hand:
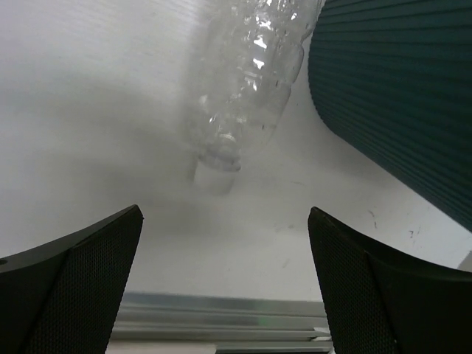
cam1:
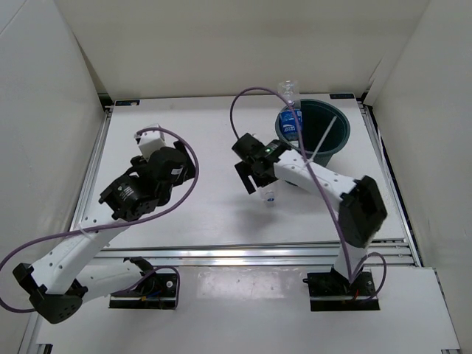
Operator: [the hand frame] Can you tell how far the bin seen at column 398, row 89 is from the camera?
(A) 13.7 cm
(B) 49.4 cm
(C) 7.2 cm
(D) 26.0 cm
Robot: (A)
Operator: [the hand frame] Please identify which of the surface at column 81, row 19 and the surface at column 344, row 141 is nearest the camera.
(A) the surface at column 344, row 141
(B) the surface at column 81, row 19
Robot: (B)
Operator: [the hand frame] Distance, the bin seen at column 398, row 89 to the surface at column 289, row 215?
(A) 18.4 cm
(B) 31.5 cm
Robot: (A)
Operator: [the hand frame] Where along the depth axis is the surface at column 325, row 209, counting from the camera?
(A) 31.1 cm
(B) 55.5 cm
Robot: (A)
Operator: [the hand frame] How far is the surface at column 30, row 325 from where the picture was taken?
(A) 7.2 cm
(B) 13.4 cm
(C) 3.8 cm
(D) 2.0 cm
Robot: (A)
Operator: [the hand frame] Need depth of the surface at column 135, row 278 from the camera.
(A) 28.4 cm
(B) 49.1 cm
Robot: (A)
